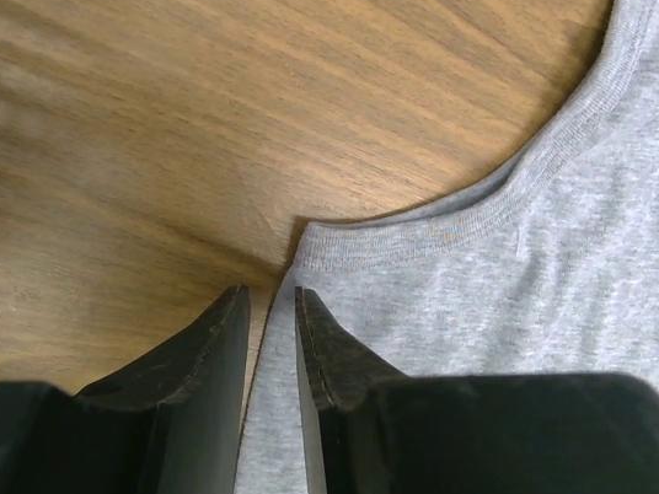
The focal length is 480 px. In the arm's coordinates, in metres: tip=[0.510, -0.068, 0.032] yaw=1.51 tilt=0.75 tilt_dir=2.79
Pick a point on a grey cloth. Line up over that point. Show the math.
Grey cloth: pixel (541, 268)
Where the gripper would land: (264, 288)
Error right in the image ≈ 0.107 m
Error up in the image ≈ 0.001 m
Image right, in the arm's axes = (cos(yaw), sin(yaw)) = (cos(1.51), sin(1.51)) = (0.061, 0.998)
Image up, in the arm's axes = (-sin(yaw), cos(yaw)) = (-0.998, 0.061)
Move = error right × image right + error up × image up = 0.107 × (0.061, 0.998) + 0.001 × (-0.998, 0.061) = (0.006, 0.107) m
Target = tip + move = (0.510, -0.068) + (0.006, 0.107) = (0.516, 0.039) m
Distance to move = √(0.006² + 0.107²) = 0.107 m
Already lined up (within 0.02 m)? 0.107 ≥ 0.02, so no
